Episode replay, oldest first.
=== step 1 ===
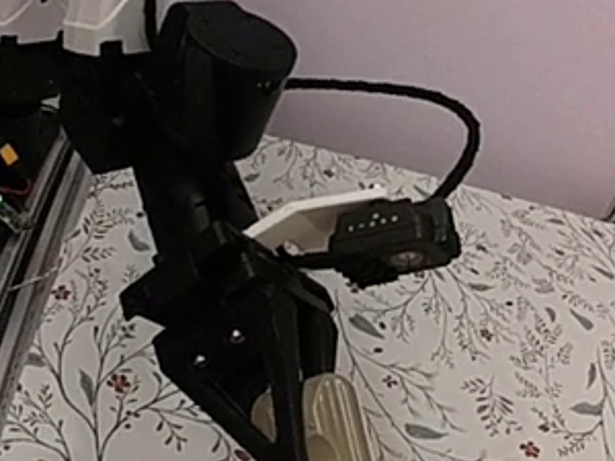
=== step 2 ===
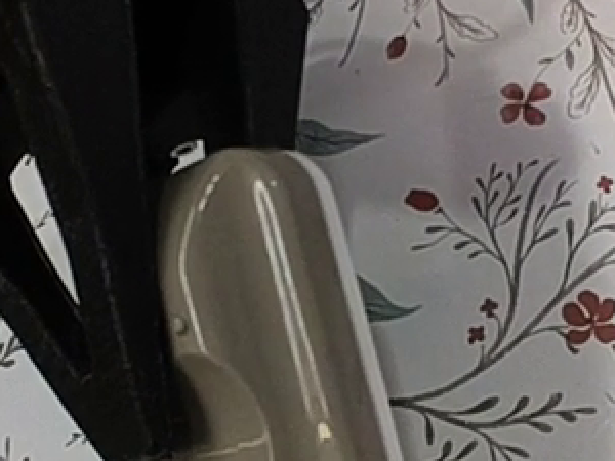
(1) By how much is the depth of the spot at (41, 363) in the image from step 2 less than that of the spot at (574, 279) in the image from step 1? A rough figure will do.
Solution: 63 cm
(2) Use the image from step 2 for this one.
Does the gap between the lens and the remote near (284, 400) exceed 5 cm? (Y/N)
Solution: Y
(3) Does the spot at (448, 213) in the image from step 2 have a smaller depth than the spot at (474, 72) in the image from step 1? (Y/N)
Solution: Y
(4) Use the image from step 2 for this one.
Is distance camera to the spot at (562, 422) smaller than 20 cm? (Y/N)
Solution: Y
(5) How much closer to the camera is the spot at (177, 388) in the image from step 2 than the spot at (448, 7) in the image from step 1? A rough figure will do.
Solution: 66 cm
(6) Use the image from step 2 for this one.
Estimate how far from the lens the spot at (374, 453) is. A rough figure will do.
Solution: 9 cm
